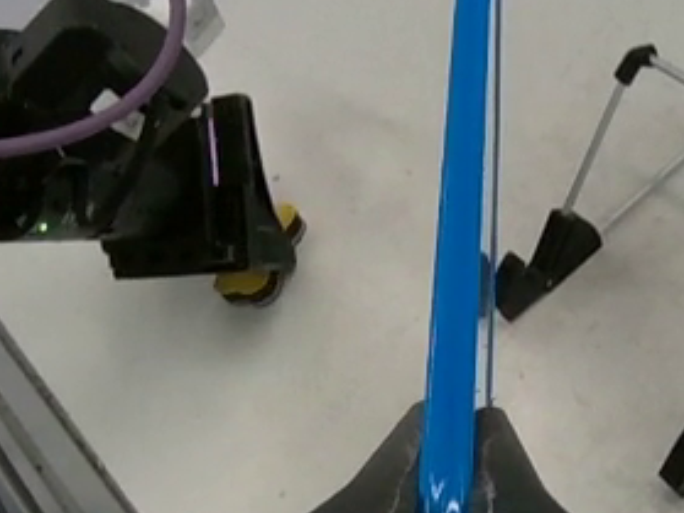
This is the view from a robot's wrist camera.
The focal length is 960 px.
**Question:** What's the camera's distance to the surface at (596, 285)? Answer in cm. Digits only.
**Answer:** 52.2

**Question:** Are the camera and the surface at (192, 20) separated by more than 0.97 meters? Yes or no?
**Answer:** no

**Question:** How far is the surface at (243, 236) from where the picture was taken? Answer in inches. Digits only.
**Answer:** 21.9

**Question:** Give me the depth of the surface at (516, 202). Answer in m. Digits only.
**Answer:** 0.586

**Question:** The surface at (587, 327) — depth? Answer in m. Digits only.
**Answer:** 0.507

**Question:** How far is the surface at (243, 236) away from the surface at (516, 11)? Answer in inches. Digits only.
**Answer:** 11.3

